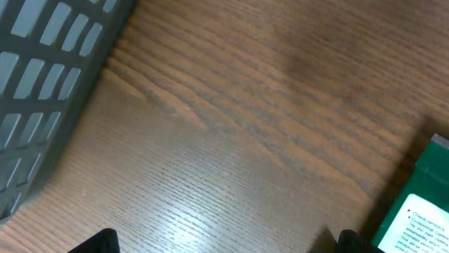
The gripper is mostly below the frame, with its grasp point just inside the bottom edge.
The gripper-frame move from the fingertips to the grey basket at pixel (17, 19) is 0.10 meters left, 0.06 meters up and 0.09 meters forward.
